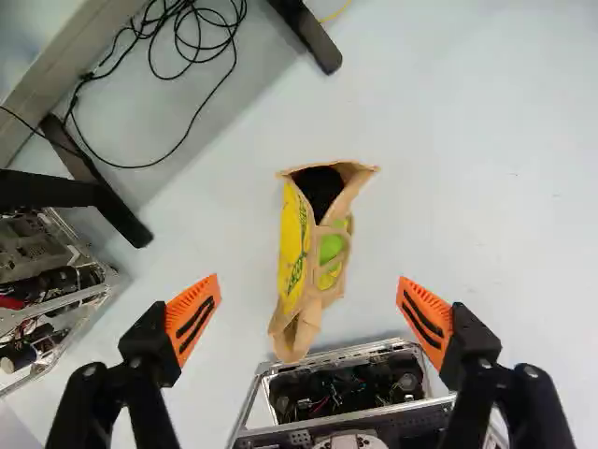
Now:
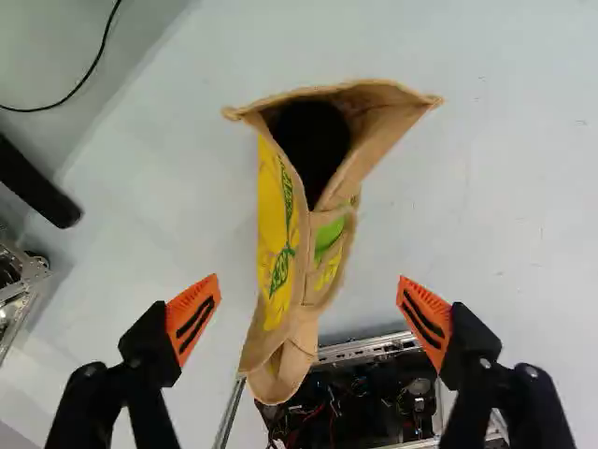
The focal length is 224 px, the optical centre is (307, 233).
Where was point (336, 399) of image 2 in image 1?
[338, 394]
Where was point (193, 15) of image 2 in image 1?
[247, 116]
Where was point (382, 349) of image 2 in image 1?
[376, 352]
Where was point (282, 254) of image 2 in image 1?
[298, 262]
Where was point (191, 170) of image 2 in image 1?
[235, 209]
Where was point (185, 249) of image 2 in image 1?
[224, 265]
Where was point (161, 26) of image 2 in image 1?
[226, 122]
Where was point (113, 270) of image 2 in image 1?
[167, 282]
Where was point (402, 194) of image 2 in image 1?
[384, 226]
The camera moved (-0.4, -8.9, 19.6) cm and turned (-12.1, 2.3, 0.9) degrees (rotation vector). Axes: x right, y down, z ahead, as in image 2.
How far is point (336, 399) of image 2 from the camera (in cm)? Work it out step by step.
Same point in image 1: (338, 394)
Lens distortion: small
Corrected for the turn = (338, 394) rotated by (12.1, -2.3, -0.9) degrees = (328, 330)
Parallax in y = 330 - 399 = -69 px
Pixels from centre = 330 - 233 = 97 px
Depth = (focal length × move down - pixels from centre × move ahead) / parallax = (224 × (-8.9) - 97 × 19.6) / (-69) = (-1993.6 - 1901.2) / (-69) = -3894.8 / (-69) = 56.4 cm
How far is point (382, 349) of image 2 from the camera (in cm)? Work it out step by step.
Same point in image 1: (376, 352)
Lens distortion: small
Corrected for the turn = (376, 352) rotated by (12.1, -2.3, -0.9) degrees = (362, 295)
Parallax in y = 295 - 349 = -54 px
Pixels from centre = 295 - 233 = 62 px
Depth = (focal length × move down - pixels from centre × move ahead) / parallax = (224 × (-8.9) - 62 × 19.6) / (-54) = (-1993.6 - 1215.2) / (-54) = -3208.8 / (-54) = 59.4 cm
